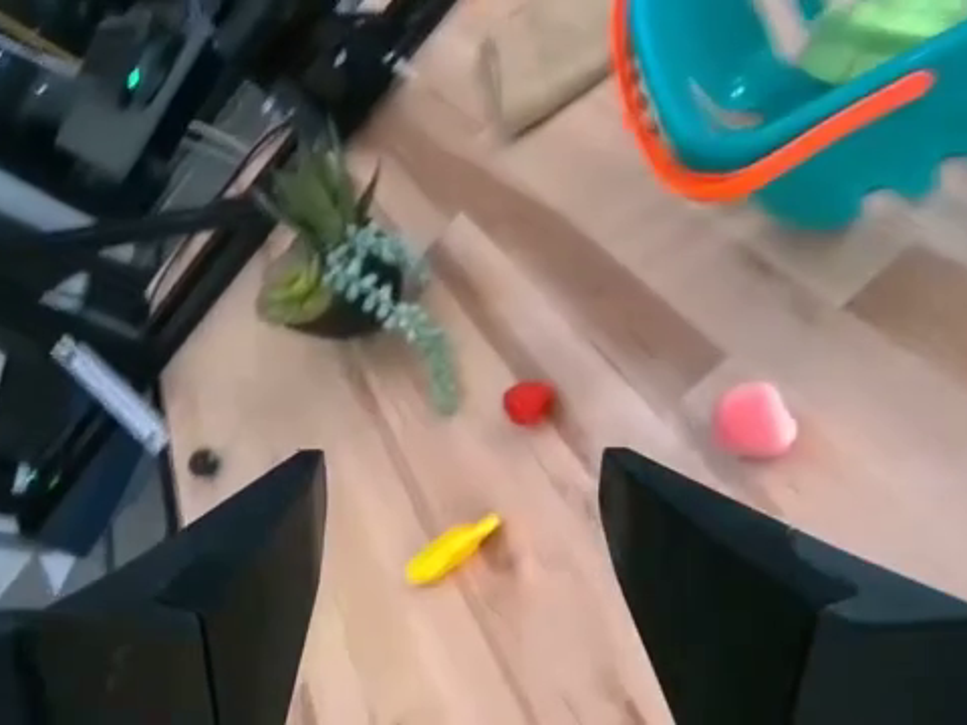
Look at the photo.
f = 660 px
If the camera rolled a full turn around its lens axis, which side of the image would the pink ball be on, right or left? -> Right.
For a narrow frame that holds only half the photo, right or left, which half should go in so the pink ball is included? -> Right.
